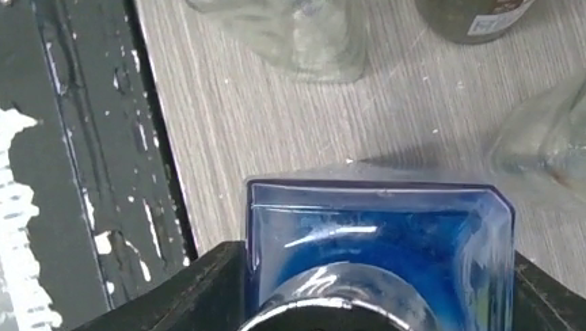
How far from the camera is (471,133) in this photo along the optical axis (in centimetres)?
36.8

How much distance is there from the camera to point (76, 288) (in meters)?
0.417

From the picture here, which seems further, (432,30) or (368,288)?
(432,30)

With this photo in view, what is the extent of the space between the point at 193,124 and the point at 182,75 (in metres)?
0.033

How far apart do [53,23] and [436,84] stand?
258 mm

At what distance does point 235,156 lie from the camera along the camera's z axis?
0.398m

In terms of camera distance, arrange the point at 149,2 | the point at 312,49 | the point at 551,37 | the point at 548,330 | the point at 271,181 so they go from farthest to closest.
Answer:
1. the point at 149,2
2. the point at 551,37
3. the point at 312,49
4. the point at 271,181
5. the point at 548,330

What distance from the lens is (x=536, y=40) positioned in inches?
14.15

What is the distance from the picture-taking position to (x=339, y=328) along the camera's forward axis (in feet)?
0.303

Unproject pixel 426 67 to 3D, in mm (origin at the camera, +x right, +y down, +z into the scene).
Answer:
(87, -64, 373)

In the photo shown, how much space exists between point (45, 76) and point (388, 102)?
23.0 centimetres

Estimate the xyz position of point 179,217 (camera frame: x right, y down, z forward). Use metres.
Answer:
(-0.074, 0.035, 0.406)

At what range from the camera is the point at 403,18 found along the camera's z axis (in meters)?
0.376

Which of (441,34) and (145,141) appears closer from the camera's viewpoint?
(441,34)

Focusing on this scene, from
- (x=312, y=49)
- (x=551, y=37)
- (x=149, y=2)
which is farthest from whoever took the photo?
(x=149, y=2)

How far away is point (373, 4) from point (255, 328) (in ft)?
1.044

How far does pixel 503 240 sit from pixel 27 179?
373 mm

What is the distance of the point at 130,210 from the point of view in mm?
411

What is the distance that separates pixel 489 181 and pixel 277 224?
27.0 cm

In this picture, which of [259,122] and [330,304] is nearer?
[330,304]

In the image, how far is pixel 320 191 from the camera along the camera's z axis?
0.130 meters

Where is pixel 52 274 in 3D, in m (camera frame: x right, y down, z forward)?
(-0.161, 0.074, 0.420)

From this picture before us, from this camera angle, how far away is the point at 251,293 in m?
0.132
